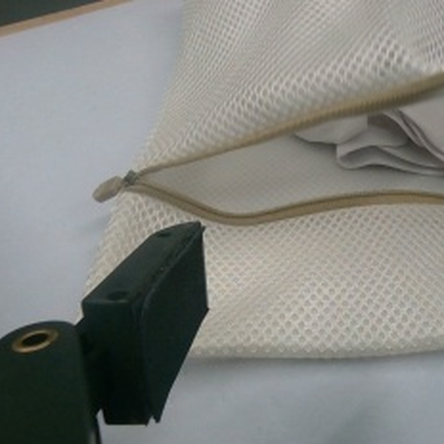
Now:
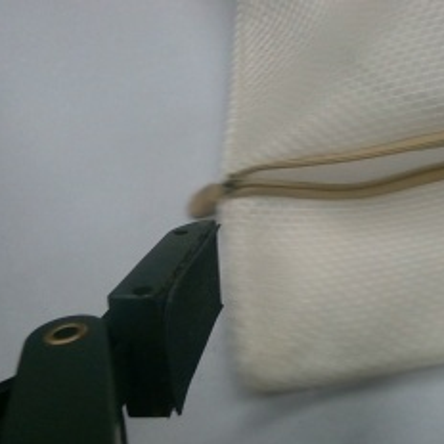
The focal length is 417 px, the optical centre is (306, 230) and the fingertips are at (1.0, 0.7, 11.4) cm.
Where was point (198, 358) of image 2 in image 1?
[179, 364]
